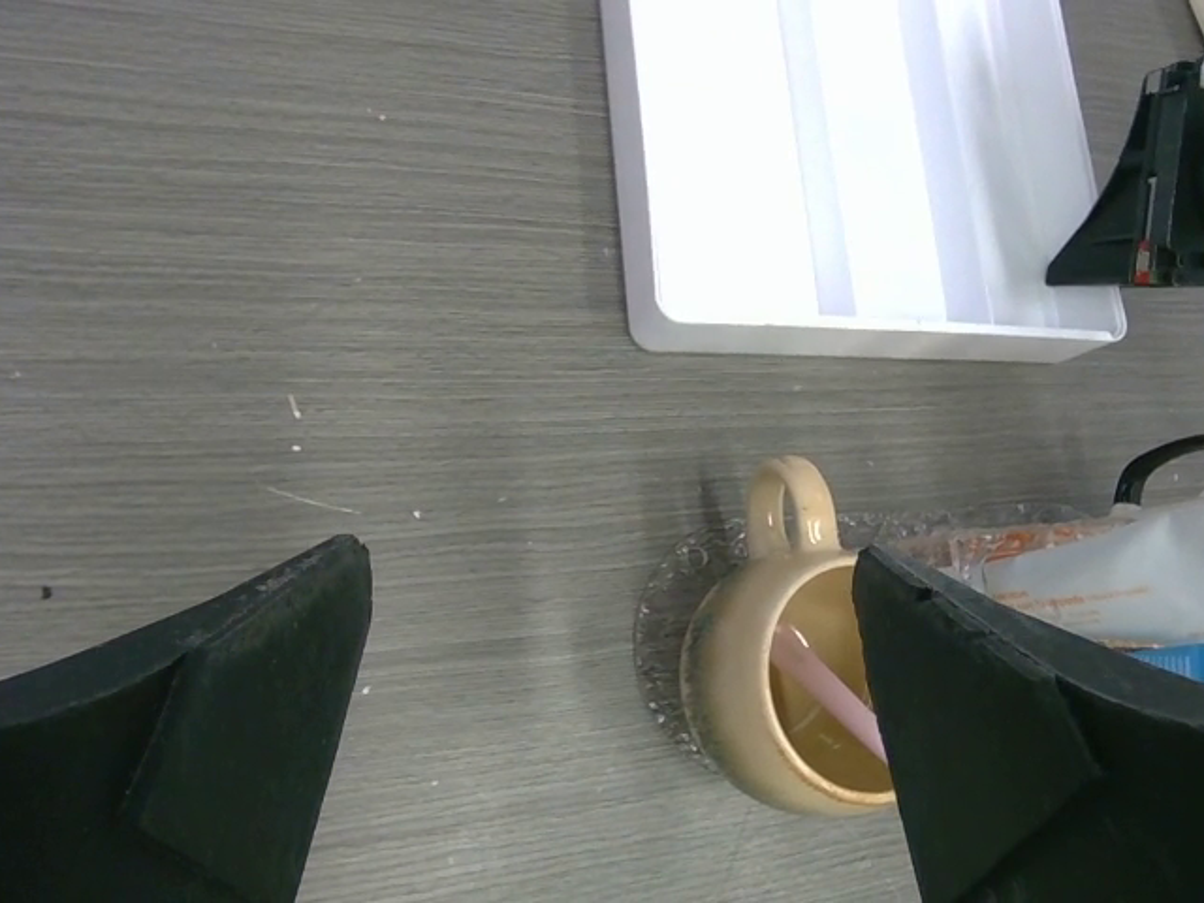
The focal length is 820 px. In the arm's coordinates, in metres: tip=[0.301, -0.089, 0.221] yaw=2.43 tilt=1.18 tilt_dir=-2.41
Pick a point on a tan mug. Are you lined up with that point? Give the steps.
Tan mug: pixel (770, 734)
Going straight down, the gripper lands at: (469, 633)
Offset right in the image ≈ 0.090 m
Offset up in the image ≈ -0.037 m
Image right, in the arm's axes = (cos(yaw), sin(yaw)) = (cos(2.43), sin(2.43)) = (-0.757, 0.653)
Image up, in the arm's axes = (-sin(yaw), cos(yaw)) = (-0.653, -0.757)
Move = offset right × image right + offset up × image up = 0.090 × (-0.757, 0.653) + (-0.037) × (-0.653, -0.757) = (-0.044, 0.087) m
Goal = tip + move = (0.301, -0.089) + (-0.044, 0.087) = (0.257, -0.002) m
Length of the move = √((-0.044)² + 0.087²) = 0.097 m
Lined up (within 0.02 m)? 0.097 ≥ 0.02, so no
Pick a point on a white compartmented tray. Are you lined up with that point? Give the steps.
White compartmented tray: pixel (858, 187)
Going straight down, the gripper lands at: (469, 633)
Offset right in the image ≈ 0.196 m
Offset up in the image ≈ 0.244 m
Image right, in the arm's axes = (cos(yaw), sin(yaw)) = (cos(2.43), sin(2.43)) = (-0.757, 0.653)
Image up, in the arm's axes = (-sin(yaw), cos(yaw)) = (-0.653, -0.757)
Move = offset right × image right + offset up × image up = 0.196 × (-0.757, 0.653) + 0.244 × (-0.653, -0.757) = (-0.308, -0.057) m
Goal = tip + move = (0.301, -0.089) + (-0.308, -0.057) = (-0.007, -0.146) m
Length of the move = √((-0.308)² + (-0.057)²) = 0.313 m
Lined up (within 0.02 m)? 0.313 ≥ 0.02, so no
